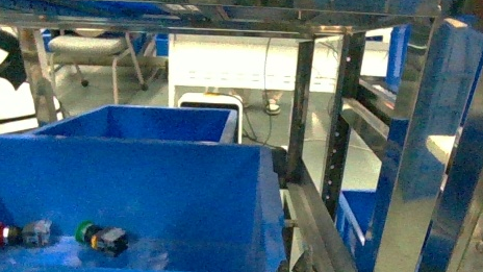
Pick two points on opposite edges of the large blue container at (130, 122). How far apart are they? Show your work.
True size ≈ 35.9 cm
Endpoints: (63, 120), (236, 126)
Apparent size = √((236 - 63)² + (126 - 120)²) = 173 px
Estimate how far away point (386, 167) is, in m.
0.340
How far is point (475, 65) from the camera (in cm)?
27.5
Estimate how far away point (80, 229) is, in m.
0.652
